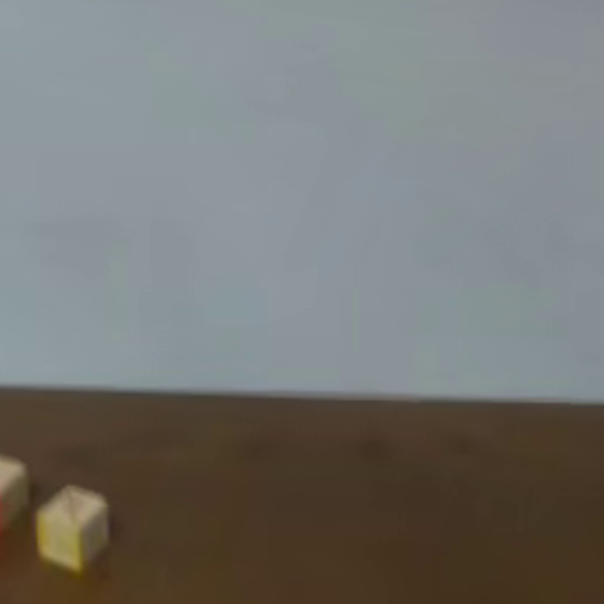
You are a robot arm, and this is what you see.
How much is the width of the cube located at [74, 512]? (Unit: inches) Digits only.
=> 1.7
What distance separates the cube located at [74, 512] from the camera? (Unit: inches) Digits only.
=> 17.8
